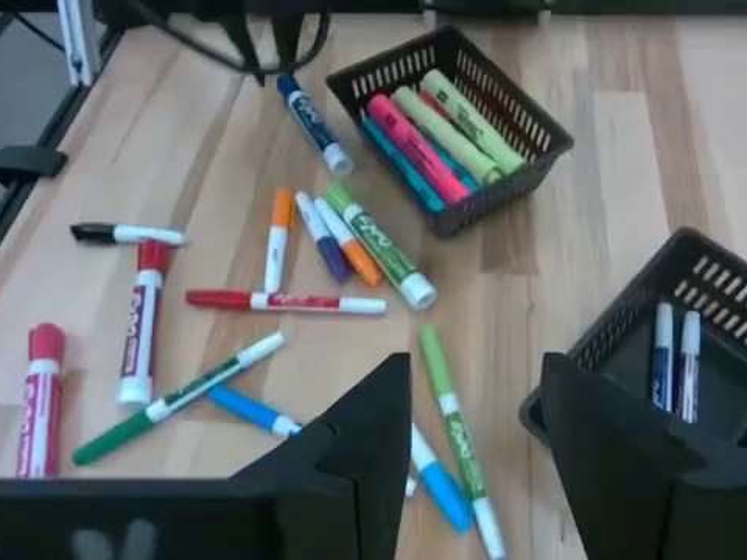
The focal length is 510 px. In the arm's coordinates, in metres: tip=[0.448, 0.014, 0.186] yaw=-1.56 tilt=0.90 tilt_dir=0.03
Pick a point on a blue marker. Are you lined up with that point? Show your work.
Blue marker: pixel (299, 103)
Going straight down, the gripper lands at: (455, 497)
Error right in the picture ≈ -0.121 m
Error up in the picture ≈ 0.296 m
Picture right, in the arm's axes = (cos(yaw), sin(yaw)) = (cos(-1.56), sin(-1.56)) = (0.011, -1.000)
Picture up, in the arm's axes = (-sin(yaw), cos(yaw)) = (1.000, 0.011)
Move = error right * picture right + error up * picture up = -0.121 * (0.011, -1.000) + 0.296 * (1.000, 0.011) = (0.295, 0.124) m
New position = tip + move = (0.448, 0.014) + (0.295, 0.124) = (0.743, 0.138) m
Distance to move = sqrt(0.295^2 + 0.124^2) = 0.320 m
Lined up (within 0.02 m)? 0.320 >= 0.02, so no
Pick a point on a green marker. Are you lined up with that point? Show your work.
Green marker: pixel (134, 427)
Going straight down, the gripper lands at: (455, 497)
Error right in the picture ≈ -0.190 m
Error up in the picture ≈ 0.039 m
Picture right, in the arm's axes = (cos(yaw), sin(yaw)) = (cos(-1.56), sin(-1.56)) = (0.011, -1.000)
Picture up, in the arm's axes = (-sin(yaw), cos(yaw)) = (1.000, 0.011)
Move = error right * picture right + error up * picture up = -0.190 * (0.011, -1.000) + 0.039 * (1.000, 0.011) = (0.037, 0.190) m
New position = tip + move = (0.448, 0.014) + (0.037, 0.190) = (0.485, 0.204) m
Distance to move = sqrt(0.037^2 + 0.190^2) = 0.194 m
Lined up (within 0.02 m)? 0.194 >= 0.02, so no
